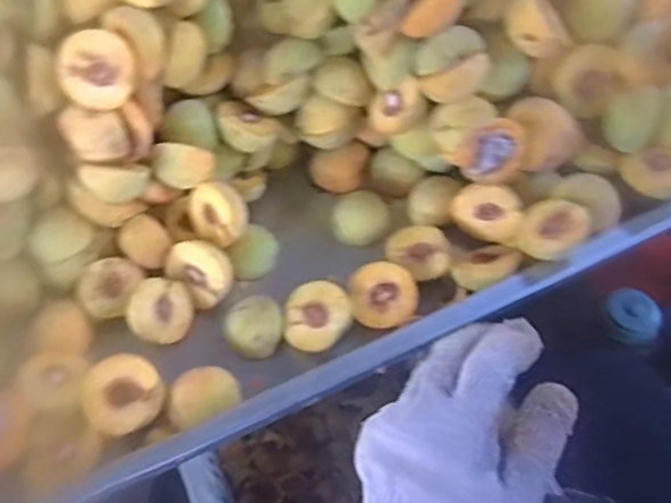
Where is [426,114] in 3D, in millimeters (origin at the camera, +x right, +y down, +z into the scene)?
(93, -140, 661)

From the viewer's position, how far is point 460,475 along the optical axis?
0.311 m

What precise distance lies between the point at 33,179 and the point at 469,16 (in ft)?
1.519

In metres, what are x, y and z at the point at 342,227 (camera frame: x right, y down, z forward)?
(0.008, -0.027, 0.710)

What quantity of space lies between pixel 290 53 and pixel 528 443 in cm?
44.3

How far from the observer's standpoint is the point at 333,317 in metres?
0.598

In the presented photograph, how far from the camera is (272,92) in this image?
653mm

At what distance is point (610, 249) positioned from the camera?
2.011 feet

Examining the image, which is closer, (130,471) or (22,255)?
(130,471)

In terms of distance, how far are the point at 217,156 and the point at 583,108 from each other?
1.239ft

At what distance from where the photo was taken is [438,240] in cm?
65.1

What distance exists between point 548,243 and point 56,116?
1.524ft

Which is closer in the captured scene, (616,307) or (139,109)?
(139,109)

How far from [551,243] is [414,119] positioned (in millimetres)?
183

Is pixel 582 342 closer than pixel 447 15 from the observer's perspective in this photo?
No

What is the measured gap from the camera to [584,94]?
66.2cm

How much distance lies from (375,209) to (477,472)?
0.413 m

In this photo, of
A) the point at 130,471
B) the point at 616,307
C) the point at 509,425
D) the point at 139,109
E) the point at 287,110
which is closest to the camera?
the point at 509,425

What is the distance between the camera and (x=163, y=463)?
525mm

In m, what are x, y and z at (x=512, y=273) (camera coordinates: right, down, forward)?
(0.164, 0.020, 0.606)

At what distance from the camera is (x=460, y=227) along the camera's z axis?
2.214ft

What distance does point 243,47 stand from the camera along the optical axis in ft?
2.316

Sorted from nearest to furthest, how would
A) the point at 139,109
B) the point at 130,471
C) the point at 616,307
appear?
the point at 130,471 → the point at 139,109 → the point at 616,307
